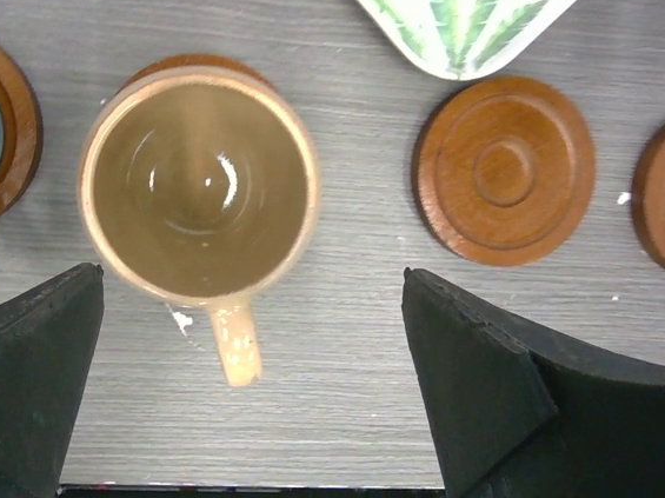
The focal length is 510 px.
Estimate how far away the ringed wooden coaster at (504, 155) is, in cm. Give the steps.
Real size ≈ 10.7 cm
Opposite edges: (504, 78), (504, 265)
Size in pixels = 265 - 78 = 187 px
Distance = focal length · real size / size in pixels = 510 · 10.7 / 187 = 29.2 cm
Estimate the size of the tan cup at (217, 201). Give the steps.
Real size ≈ 8.8 cm
Opposite edges: (113, 99), (286, 270)
Size in pixels = √((286 - 113)² + (270 - 99)²) = 243 px
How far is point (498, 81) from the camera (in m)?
0.284
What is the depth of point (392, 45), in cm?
28.6
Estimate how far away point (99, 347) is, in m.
0.283
